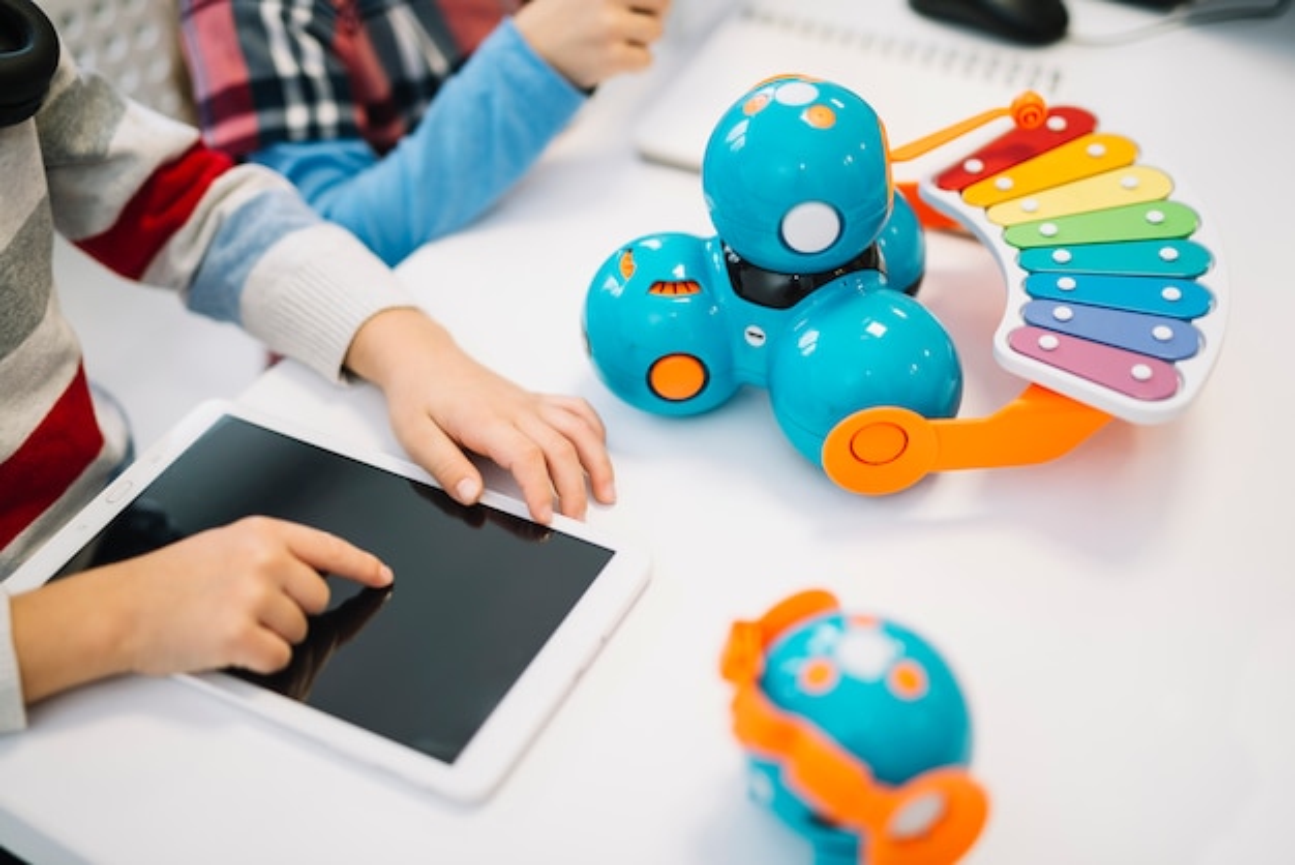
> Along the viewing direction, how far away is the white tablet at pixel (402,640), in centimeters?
75.4 centimeters
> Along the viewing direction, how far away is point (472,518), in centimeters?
81.1 centimeters
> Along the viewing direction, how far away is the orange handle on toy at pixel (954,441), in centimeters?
79.8 centimeters
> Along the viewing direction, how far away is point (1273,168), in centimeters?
101.2 centimeters
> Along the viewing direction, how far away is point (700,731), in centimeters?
73.5 centimeters
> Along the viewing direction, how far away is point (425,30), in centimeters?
117.8 centimeters
